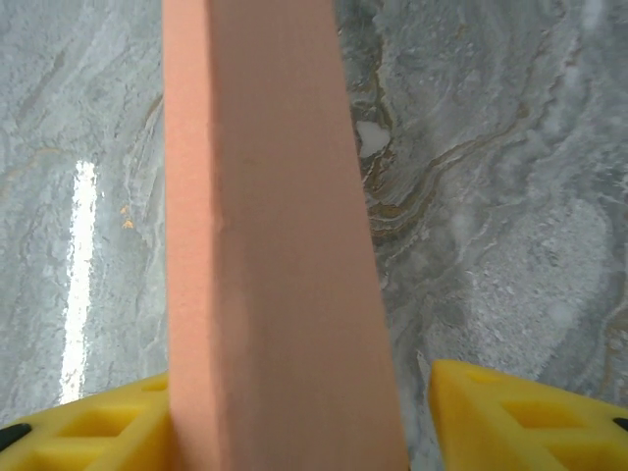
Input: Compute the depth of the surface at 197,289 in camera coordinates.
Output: 0.068 meters
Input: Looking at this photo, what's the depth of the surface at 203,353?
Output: 0.065 meters
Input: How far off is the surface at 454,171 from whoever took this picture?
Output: 0.201 meters
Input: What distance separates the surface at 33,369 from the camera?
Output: 0.156 meters
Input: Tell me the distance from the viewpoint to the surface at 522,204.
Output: 0.199 meters
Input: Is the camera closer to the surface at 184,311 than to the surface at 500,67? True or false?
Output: true
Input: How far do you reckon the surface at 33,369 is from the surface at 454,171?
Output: 0.214 meters
